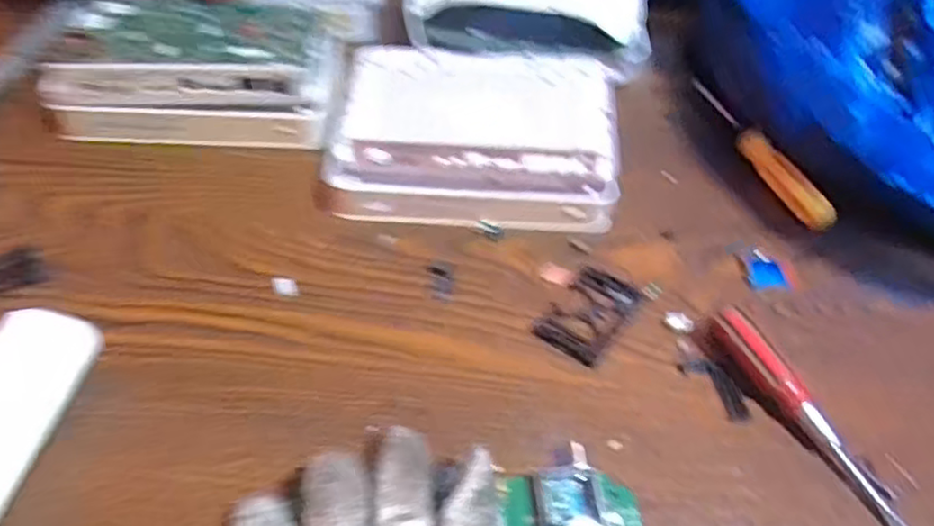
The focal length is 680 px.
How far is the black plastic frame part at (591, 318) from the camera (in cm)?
38.8
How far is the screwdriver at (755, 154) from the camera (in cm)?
50.0
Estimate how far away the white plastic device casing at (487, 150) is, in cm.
46.3
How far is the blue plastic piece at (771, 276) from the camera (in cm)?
42.9
